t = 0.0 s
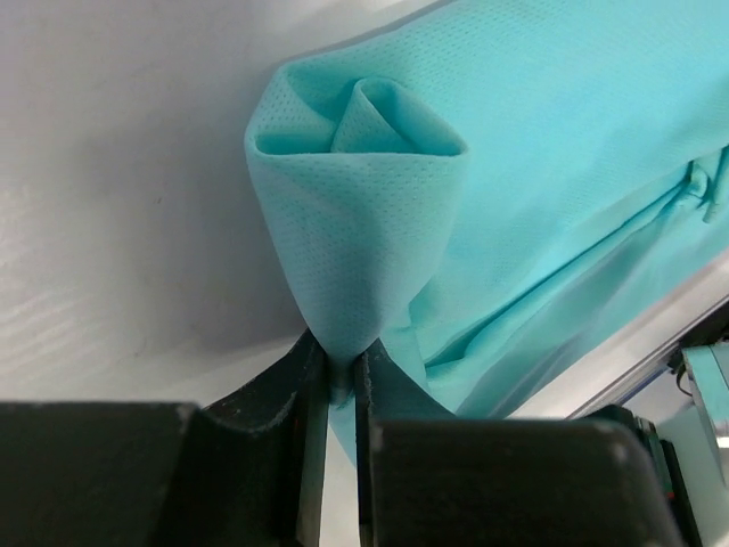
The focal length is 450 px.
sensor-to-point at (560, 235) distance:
19 cm
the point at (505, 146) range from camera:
14 cm
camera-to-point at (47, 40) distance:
7 cm
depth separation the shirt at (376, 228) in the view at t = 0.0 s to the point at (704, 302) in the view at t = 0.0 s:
31 cm
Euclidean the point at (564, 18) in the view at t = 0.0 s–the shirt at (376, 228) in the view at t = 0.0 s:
8 cm
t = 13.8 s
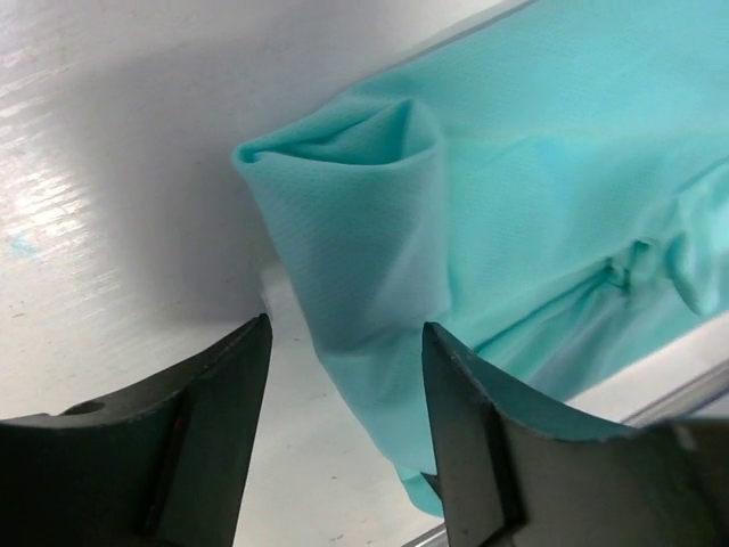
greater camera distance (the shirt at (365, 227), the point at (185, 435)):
The shirt at (365, 227)
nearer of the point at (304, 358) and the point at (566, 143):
The point at (566, 143)
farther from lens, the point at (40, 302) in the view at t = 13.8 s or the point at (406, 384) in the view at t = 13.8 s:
The point at (406, 384) in the view at t = 13.8 s
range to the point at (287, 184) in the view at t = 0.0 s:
10 cm
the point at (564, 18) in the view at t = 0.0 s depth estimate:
12 cm
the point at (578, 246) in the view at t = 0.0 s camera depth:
21 cm
